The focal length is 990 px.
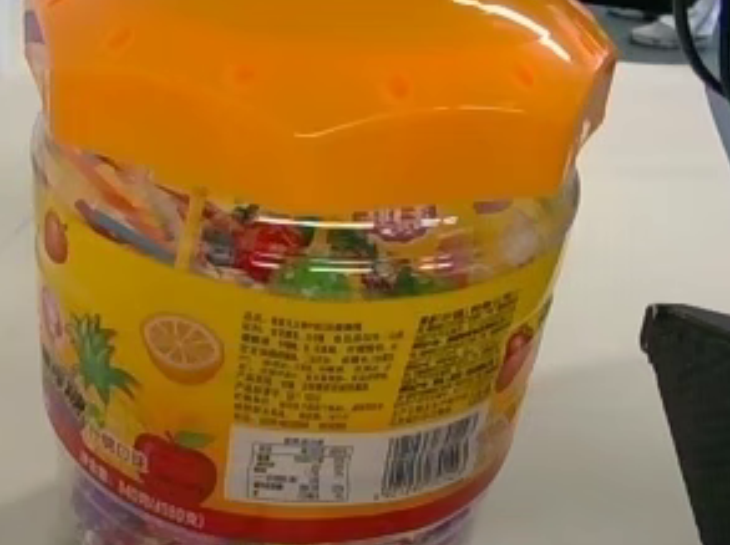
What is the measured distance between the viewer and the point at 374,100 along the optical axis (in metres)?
0.171

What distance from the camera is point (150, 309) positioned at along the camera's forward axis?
7.26 inches

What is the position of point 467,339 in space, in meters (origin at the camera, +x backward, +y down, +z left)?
(-0.195, 0.013, -0.019)

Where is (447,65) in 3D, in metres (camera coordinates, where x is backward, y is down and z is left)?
(-0.177, -0.037, -0.014)

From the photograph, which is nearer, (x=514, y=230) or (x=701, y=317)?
(x=701, y=317)

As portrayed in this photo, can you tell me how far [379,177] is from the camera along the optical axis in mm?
174

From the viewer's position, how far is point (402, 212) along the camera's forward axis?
179 mm

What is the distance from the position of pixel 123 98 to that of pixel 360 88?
44 mm

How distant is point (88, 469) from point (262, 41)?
4.13 inches

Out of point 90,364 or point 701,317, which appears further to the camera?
point 90,364

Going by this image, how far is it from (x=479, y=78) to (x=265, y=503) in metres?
0.095

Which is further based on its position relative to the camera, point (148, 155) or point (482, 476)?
point (482, 476)

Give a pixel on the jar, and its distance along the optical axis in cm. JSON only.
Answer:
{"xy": [305, 411], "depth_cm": 19.0}

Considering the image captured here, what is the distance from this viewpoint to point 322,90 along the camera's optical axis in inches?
6.72

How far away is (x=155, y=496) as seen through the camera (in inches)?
8.16

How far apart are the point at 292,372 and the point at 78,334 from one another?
4.9 centimetres

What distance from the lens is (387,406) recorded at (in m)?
0.193

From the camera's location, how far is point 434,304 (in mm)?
185
